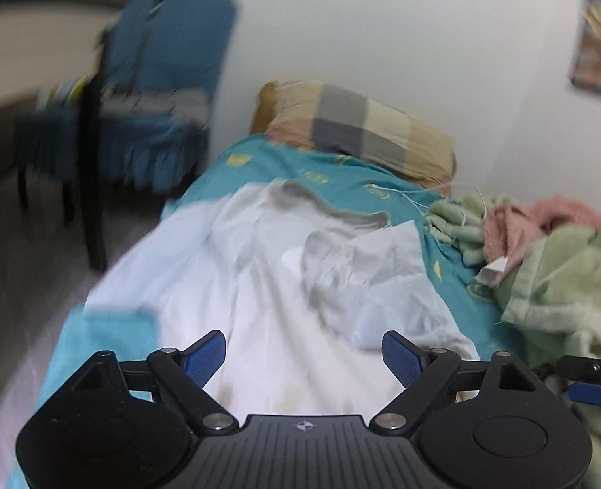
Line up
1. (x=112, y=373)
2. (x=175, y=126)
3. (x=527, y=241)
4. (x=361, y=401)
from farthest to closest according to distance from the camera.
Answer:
(x=175, y=126)
(x=527, y=241)
(x=361, y=401)
(x=112, y=373)

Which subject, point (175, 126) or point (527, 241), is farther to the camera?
point (175, 126)

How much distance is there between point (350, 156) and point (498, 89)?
90.5cm

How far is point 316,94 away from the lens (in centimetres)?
94.1

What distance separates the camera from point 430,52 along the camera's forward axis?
0.966 meters

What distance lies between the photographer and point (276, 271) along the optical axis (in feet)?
1.100

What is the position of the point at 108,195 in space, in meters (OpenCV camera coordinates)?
(-0.845, -0.228, 1.094)

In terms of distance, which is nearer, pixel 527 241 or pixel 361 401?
pixel 361 401

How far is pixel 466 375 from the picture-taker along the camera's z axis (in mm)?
80

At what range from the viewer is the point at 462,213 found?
686 millimetres

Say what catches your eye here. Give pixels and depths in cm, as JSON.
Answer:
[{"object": "checked pillow", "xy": [362, 122], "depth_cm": 92.3}, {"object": "dark table leg", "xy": [92, 166], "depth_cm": 59.2}, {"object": "pale blue-white shirt", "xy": [262, 274], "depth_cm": 32.5}, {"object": "teal bed sheet", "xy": [342, 174], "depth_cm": 76.3}]

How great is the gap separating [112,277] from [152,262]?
51 millimetres

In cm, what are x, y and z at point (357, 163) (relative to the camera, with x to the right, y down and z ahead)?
(17.1, -24.5, 85.8)

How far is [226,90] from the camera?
110.1cm

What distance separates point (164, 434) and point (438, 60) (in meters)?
1.390

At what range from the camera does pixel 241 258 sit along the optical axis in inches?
13.07

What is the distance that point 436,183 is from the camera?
38.17 inches

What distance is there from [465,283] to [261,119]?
0.857 m
